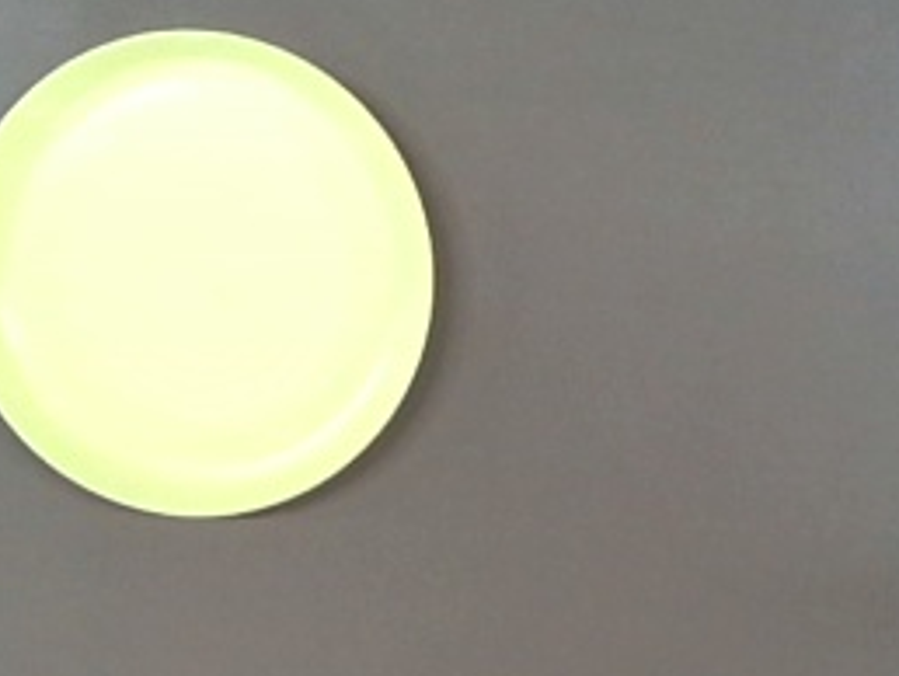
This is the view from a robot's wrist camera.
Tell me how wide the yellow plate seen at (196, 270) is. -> 18.7 cm
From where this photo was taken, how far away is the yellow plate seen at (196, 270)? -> 52.8 cm
